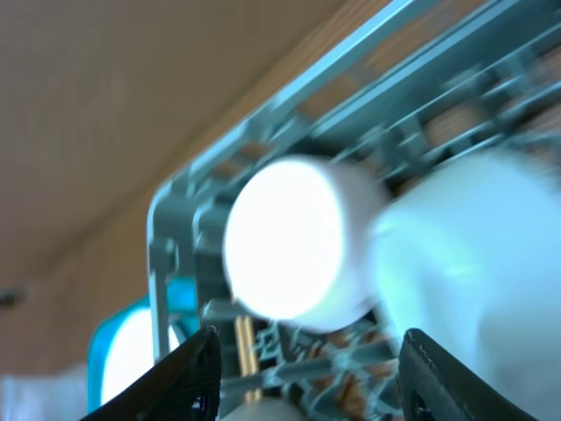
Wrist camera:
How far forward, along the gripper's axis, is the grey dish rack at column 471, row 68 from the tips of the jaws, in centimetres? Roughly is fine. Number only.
18

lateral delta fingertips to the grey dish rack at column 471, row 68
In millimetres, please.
101 right

